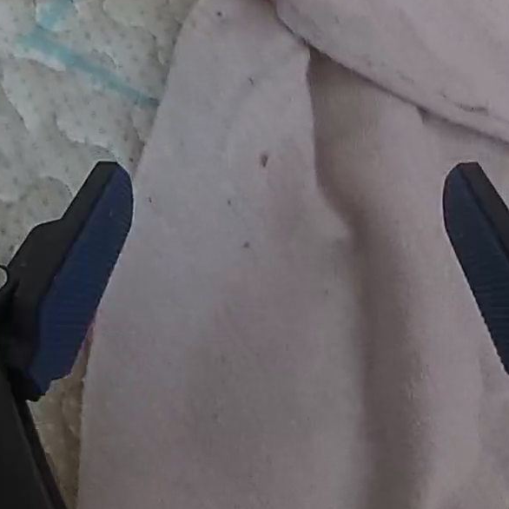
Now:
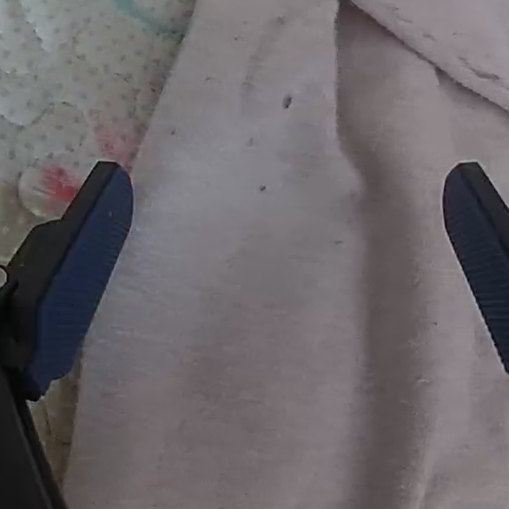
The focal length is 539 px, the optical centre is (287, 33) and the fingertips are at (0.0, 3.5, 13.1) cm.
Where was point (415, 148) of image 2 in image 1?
[400, 194]
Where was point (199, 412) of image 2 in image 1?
[197, 463]
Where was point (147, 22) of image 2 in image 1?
[123, 92]
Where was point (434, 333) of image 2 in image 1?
[432, 376]
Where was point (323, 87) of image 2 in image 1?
[300, 142]
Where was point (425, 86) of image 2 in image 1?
[407, 128]
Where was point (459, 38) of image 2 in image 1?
[441, 74]
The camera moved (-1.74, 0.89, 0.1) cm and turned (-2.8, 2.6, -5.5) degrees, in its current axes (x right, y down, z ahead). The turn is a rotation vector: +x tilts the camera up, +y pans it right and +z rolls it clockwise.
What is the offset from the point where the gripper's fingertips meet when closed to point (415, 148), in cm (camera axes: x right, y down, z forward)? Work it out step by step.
Same point in image 1: (400, 194)
Lens distortion: small
Without the rotation = (400, 194) rotated by (2.8, -2.6, 5.5) degrees = (359, 173)
Shift in x = 359 − 415 = -56 px
Pixels from centre = 359 − 287 = 72 px
Depth = (focal length × move right − pixels from centre × move ahead) ÷ shift = (539 × (-1.74) − 72 × 0.1) ÷ (-56) = (-937.86 − 7.2) ÷ (-56) = -945.06 ÷ (-56) = 16.9 cm
Right of the camera ≈ 4.2 cm
Down from the camera ≈ 3.7 cm
Offset = (right, down, depth) − fingertips = (4.2, 3.7, 16.9) − (0.0, 3.5, 13.1) = (4.2, 0.2, 3.8) cm
Is that point where the fingertips would close? no
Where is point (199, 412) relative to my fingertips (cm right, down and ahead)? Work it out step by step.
Same point in image 1: (197, 463)
Lens distortion: too large to triangulate
Estimated depth ≈ 11.4 cm
Right of the camera ≈ -2.3 cm
Down from the camera ≈ 9.9 cm
Offset = (right, down, depth) − fingertips = (-2.3, 9.9, 11.4) − (0.0, 3.5, 13.1) = (-2.3, 6.4, -1.7) cm
Is that point where the fingertips would close? no
